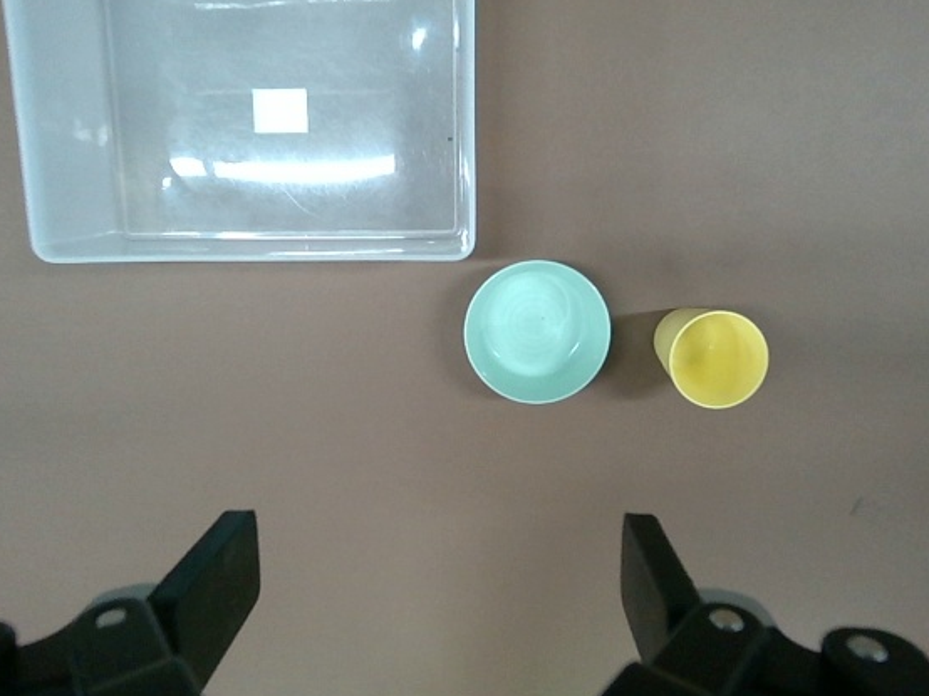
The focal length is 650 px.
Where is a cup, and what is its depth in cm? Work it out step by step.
Location: (711, 351)
Endpoints: (710, 309), (710, 408)
Size in the image = 408 − 309 = 99 px
Actual size ≈ 8.5 cm
Distance from the camera = focal length × actual size ÷ size in the image = 650 × 8.5 ÷ 99 = 55.8 cm
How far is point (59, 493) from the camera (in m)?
0.59
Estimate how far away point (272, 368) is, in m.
0.58
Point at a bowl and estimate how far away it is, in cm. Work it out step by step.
Location: (535, 326)
Endpoints: (465, 332), (609, 332)
Size in the image = 609 − 465 = 144 px
Actual size ≈ 12.2 cm
Distance from the camera = focal length × actual size ÷ size in the image = 650 × 12.2 ÷ 144 = 55.1 cm
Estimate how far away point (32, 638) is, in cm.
61.7
